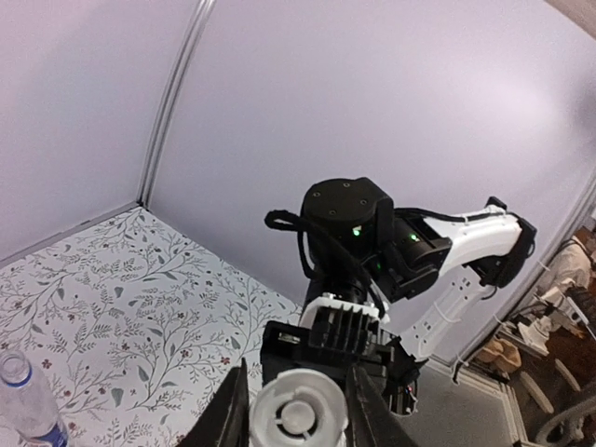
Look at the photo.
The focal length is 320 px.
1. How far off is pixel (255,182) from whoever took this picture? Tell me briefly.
Around 763 mm.
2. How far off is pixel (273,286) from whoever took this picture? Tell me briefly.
Around 833 mm.
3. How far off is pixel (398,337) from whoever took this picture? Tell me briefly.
Around 539 mm.
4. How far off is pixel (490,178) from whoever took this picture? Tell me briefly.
Around 601 mm.
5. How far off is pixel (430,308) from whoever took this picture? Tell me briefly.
Around 507 mm.
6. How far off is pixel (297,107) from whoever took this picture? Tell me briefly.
Around 680 mm.
